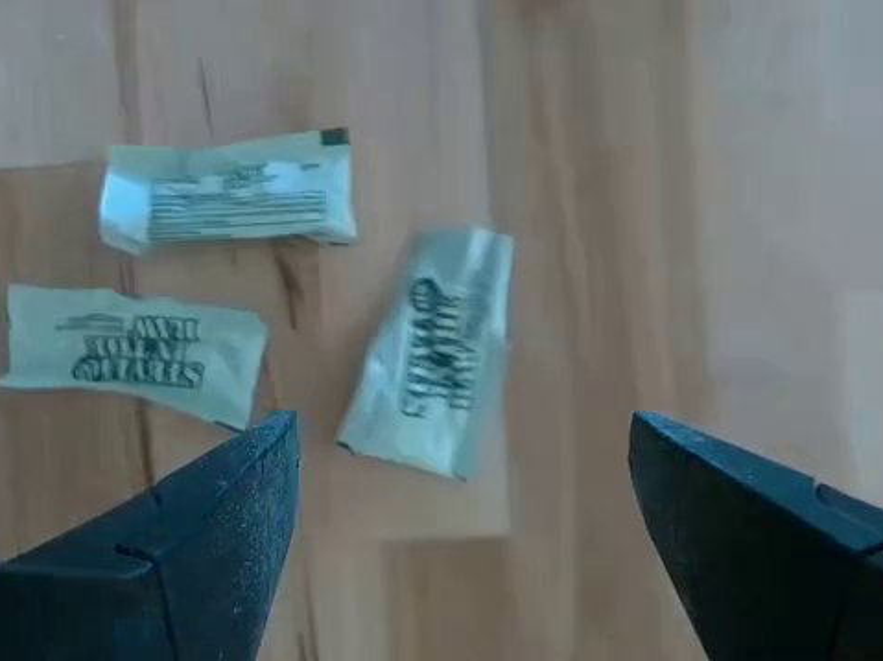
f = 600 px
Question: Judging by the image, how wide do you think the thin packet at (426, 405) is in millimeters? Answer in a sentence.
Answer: In reality, the thin packet at (426, 405) is 32 mm wide.

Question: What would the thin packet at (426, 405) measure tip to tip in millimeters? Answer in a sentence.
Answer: Taking its longest dimension, the thin packet at (426, 405) measures about 61 mm.

